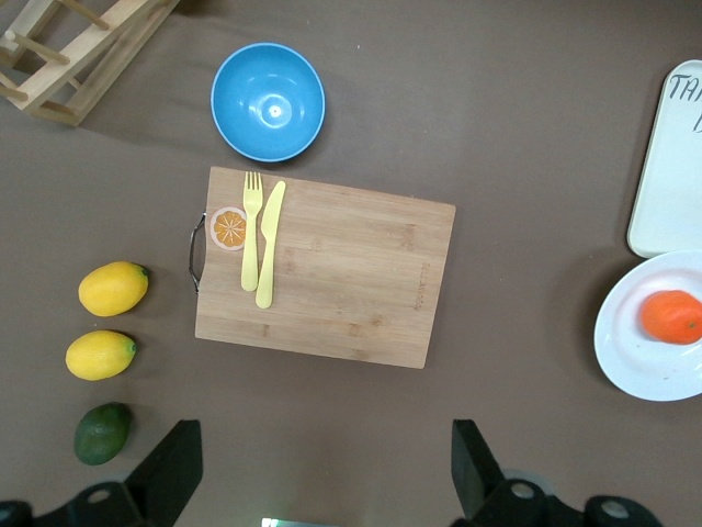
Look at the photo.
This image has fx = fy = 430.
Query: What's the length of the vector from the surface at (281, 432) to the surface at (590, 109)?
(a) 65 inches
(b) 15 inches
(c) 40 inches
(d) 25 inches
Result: d
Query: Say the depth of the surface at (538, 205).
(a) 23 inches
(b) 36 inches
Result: a
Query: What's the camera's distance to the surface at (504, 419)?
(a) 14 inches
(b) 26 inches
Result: b
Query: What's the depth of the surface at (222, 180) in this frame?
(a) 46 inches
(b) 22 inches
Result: b
